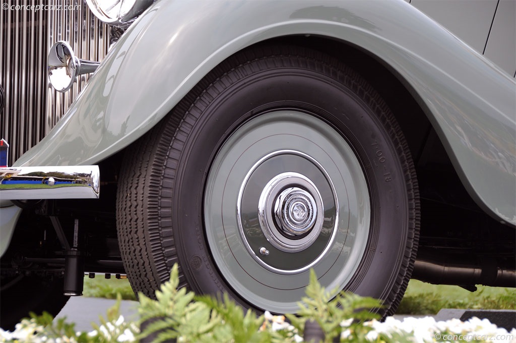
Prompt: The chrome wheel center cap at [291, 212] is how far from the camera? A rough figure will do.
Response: roughly 6 feet

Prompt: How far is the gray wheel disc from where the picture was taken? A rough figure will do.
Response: roughly 6 feet

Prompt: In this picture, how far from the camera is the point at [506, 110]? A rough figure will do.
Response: roughly 7 feet

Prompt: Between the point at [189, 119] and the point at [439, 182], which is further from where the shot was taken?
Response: the point at [439, 182]

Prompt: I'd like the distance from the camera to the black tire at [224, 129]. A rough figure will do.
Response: roughly 6 feet

